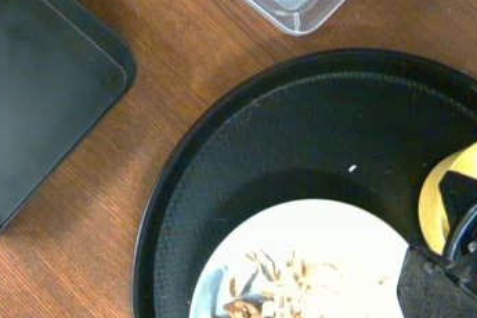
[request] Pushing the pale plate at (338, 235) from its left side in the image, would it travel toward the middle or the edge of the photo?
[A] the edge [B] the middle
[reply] A
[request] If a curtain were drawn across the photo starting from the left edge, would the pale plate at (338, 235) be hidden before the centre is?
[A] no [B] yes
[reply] A
